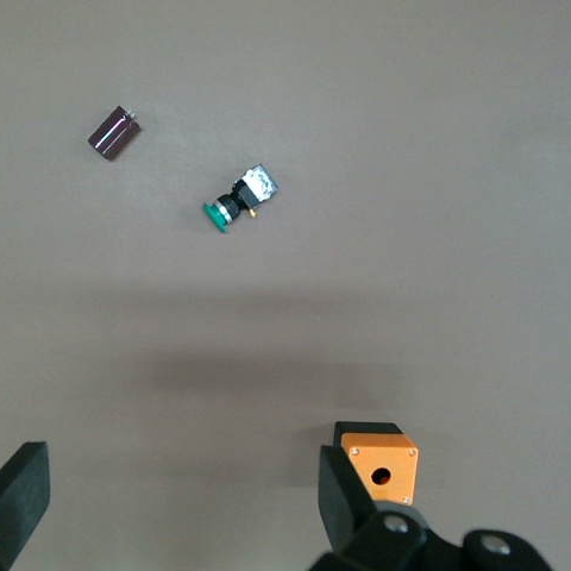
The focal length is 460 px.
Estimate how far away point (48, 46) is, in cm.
49.1
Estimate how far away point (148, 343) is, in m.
0.545
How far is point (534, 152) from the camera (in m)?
0.512
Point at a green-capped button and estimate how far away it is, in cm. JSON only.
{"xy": [239, 199], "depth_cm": 49.6}
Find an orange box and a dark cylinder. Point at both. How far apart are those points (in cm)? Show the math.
Orange box: pixel (380, 466), depth ≈ 50.9 cm
Dark cylinder: pixel (112, 132), depth ≈ 48.3 cm
Difference in the image plane ≈ 46.5 cm
Depth difference = 50.9 - 48.3 = 2.6 cm
Total distance = √(difference in the image plane² + depth difference²) = √(46.5² + 2.6²) = 46.6 cm
